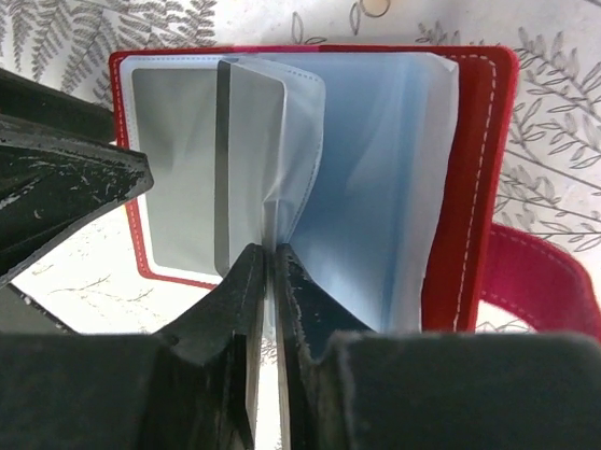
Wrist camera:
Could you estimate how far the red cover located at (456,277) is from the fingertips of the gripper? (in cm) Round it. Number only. 6
